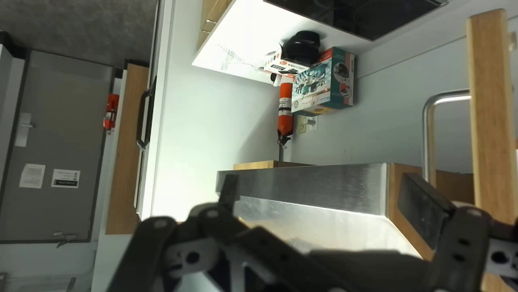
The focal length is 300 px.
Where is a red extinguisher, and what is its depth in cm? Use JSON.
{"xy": [285, 118], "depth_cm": 172.2}
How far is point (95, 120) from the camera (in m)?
4.06
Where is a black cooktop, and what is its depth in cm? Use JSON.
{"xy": [356, 16], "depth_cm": 104.3}
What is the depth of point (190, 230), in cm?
11.3
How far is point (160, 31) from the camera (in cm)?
180.3
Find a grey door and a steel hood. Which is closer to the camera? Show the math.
Grey door: at (69, 134), depth ≈ 392.2 cm
Steel hood: at (299, 183), depth ≈ 59.8 cm
Depths: 59.8 < 392.2
Closer: steel hood
